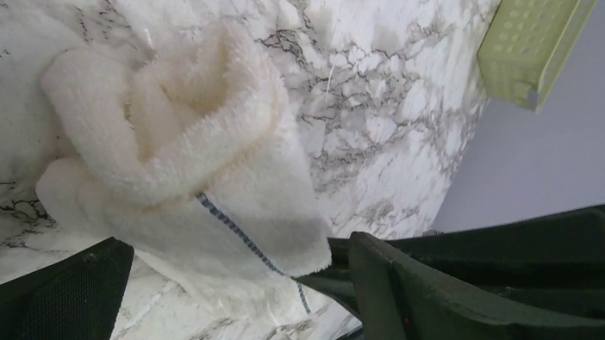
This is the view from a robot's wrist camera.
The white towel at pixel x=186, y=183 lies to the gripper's left.
